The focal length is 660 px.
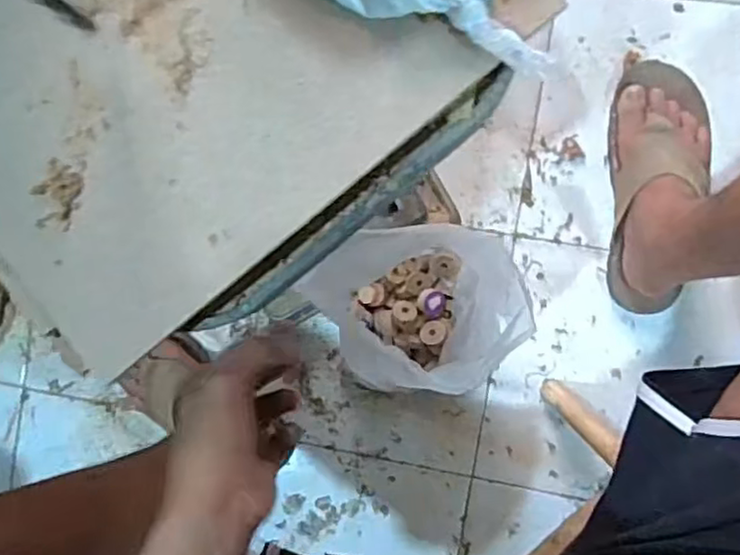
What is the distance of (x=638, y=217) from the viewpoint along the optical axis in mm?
686

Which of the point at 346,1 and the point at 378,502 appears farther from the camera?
the point at 378,502

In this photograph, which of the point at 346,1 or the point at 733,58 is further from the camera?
the point at 733,58

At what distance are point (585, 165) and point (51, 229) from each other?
2.037 feet

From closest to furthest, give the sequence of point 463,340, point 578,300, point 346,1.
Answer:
point 346,1 → point 463,340 → point 578,300

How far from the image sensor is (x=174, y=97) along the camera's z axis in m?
0.32

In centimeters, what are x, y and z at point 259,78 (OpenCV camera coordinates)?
(-5.1, -9.1, 31.1)

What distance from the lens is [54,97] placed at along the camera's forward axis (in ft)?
1.05

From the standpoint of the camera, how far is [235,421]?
14.56 inches

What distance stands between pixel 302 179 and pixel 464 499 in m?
0.60

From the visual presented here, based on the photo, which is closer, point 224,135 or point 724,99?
point 224,135

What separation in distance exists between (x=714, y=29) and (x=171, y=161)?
70.2cm

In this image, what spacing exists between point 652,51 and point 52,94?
0.69m

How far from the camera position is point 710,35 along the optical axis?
2.528 feet

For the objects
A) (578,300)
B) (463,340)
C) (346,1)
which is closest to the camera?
(346,1)

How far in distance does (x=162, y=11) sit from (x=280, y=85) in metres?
0.07

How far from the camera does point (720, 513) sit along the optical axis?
362 mm

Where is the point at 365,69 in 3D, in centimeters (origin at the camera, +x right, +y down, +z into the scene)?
(-0.2, -9.4, 30.7)

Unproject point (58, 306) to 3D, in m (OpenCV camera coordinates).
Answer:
(-0.152, 0.014, 0.322)

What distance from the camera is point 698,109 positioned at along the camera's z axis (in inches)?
29.61

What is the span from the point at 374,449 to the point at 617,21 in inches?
22.94

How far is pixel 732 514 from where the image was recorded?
1.174 ft

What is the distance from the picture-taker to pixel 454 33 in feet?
0.98
